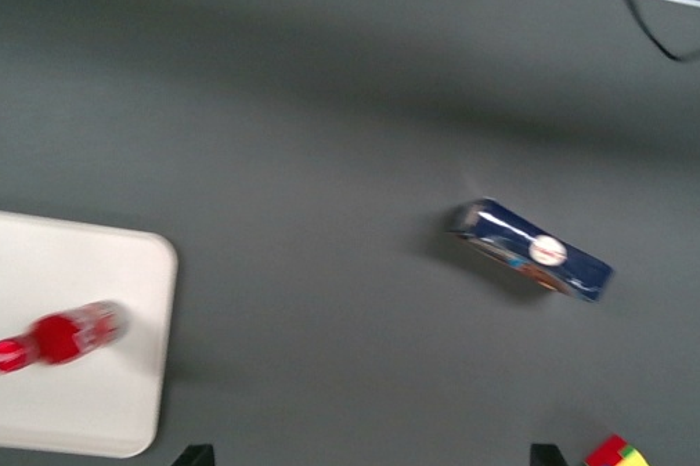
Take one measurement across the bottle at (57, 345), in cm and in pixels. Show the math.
Real size ~ 4.6 cm
Opposite edges: (49, 316), (62, 362)
Apparent size = sqrt((62 - 49)**2 + (362 - 316)**2) = 48 px
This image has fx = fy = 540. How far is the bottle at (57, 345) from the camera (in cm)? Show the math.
Distance from the camera = focal length * real size / apparent size = 540 * 4.6 / 48 = 51.8 cm
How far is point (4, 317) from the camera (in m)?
0.615
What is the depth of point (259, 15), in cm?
62.0
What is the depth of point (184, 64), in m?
0.616
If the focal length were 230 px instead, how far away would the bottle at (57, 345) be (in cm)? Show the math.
Distance from the camera = focal length * real size / apparent size = 230 * 4.6 / 48 = 22.0 cm
